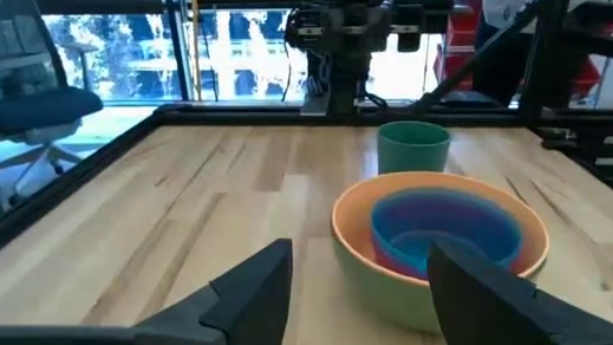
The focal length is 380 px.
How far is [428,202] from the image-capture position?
1.224 feet

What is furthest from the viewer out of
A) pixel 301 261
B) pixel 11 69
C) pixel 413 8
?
pixel 11 69

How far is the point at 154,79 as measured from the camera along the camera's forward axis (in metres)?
3.794

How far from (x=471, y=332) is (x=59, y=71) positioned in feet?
10.657

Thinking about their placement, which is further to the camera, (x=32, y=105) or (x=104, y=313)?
(x=32, y=105)

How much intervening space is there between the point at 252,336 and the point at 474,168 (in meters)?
0.584

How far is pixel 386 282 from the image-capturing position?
0.263 metres

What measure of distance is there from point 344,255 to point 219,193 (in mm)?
282

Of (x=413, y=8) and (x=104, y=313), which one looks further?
(x=413, y=8)

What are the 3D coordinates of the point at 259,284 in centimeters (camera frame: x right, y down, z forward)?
(-0.9, 2.2, 7.4)

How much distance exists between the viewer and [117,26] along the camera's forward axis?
3.608 meters

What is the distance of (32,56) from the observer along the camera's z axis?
1565mm

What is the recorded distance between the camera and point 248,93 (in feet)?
12.240

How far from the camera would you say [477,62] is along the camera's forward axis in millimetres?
735

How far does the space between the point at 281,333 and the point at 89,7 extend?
4.156m

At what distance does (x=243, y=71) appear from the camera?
3650 mm

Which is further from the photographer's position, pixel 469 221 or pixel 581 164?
pixel 581 164

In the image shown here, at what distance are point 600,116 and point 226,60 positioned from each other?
3.272 m

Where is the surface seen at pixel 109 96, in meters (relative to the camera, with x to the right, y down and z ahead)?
(-1.903, -0.733, 3.829)

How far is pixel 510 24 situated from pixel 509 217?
538 mm

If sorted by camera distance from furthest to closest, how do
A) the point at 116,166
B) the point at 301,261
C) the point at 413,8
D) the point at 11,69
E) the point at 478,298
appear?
1. the point at 11,69
2. the point at 116,166
3. the point at 413,8
4. the point at 301,261
5. the point at 478,298

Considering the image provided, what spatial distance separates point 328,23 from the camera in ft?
1.809

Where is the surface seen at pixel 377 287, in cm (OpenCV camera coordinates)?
(5.2, 8.4, 27.3)
